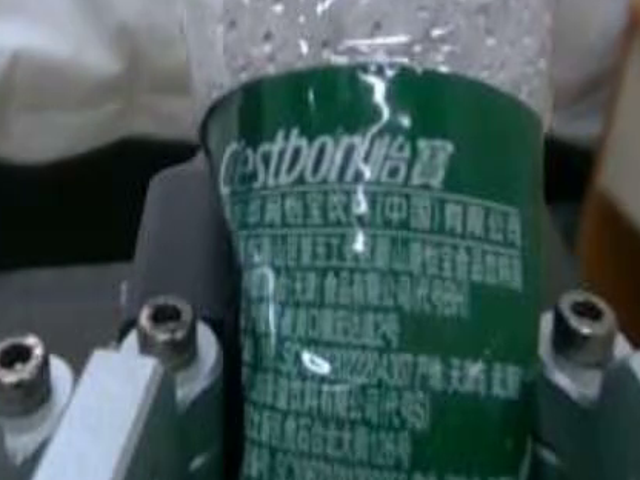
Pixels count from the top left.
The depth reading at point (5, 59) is 60.6 cm.
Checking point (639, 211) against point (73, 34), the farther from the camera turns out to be point (639, 211).
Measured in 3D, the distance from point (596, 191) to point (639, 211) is 7.7 cm.
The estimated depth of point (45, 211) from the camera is 74.0 cm.
